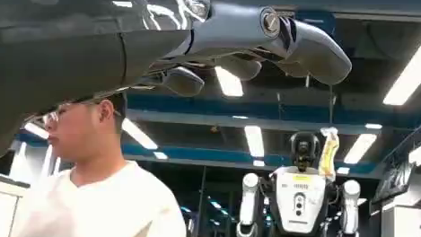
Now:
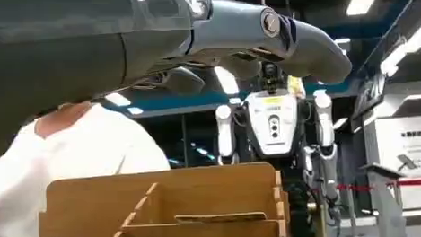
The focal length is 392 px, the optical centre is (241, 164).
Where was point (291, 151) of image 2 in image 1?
[312, 232]
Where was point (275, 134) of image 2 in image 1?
[298, 211]
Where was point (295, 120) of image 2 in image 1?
[321, 202]
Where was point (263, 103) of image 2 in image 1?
[292, 179]
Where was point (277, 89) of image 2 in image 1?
[308, 167]
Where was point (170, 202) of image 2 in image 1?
out of view
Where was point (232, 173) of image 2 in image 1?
out of view
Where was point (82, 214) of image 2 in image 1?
out of view
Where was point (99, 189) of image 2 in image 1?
out of view
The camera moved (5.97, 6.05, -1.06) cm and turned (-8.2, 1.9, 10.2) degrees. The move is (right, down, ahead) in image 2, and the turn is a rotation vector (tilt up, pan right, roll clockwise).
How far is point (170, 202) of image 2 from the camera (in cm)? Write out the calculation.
Same point in image 1: out of view, so can't triangulate
Estimated depth ≈ 31.7 cm
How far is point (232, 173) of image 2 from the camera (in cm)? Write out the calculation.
Same point in image 1: out of view, so can't triangulate
Estimated depth ≈ 30.9 cm
